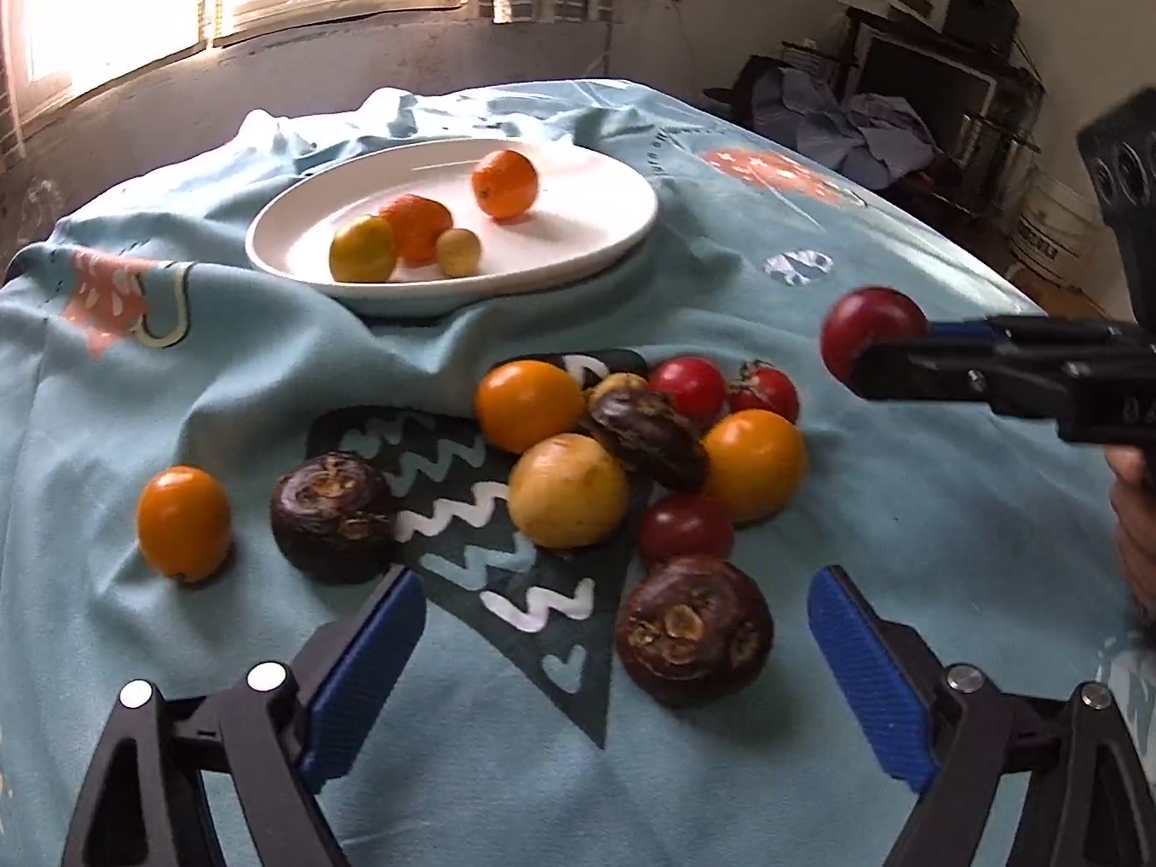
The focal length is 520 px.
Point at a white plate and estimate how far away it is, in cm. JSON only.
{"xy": [594, 209], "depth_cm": 33.2}
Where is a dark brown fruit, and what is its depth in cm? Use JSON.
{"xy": [693, 632], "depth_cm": 12.9}
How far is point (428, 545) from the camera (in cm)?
16.4
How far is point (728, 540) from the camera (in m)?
0.159
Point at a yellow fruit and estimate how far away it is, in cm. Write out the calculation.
Pixel: (570, 494)
Edges: (508, 491), (628, 491)
Size in the image = 628 - 508 = 120 px
Real size ≈ 3.6 cm
Depth = focal length * real size / size in the image = 520 * 3.6 / 120 = 15.6 cm
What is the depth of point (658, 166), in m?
0.432
